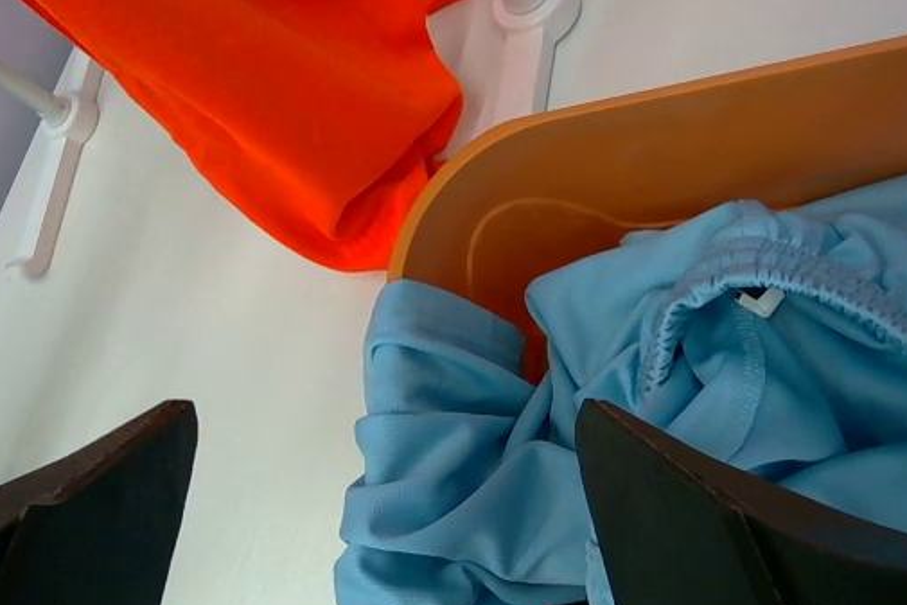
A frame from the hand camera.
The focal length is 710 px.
L/R offset to the light blue shorts at pixel (780,403) ... Right 14 cm
the basket at pixel (672,133) fingertip range ... 21 cm
